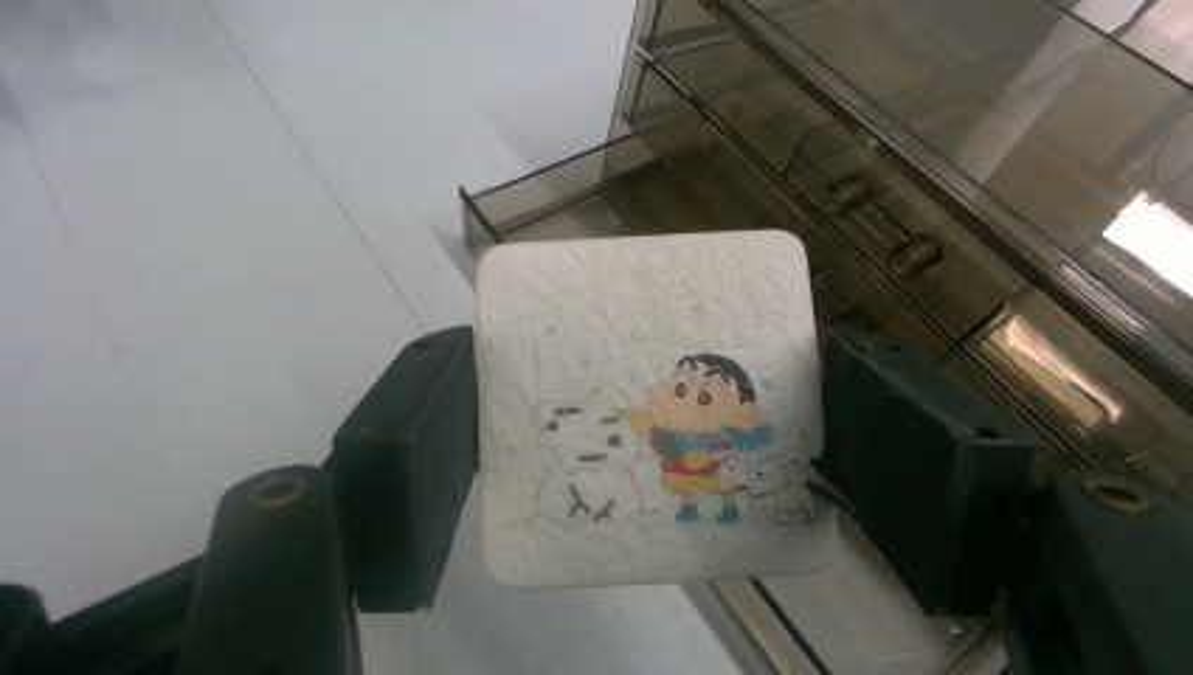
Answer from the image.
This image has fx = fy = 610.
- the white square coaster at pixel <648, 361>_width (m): 0.049
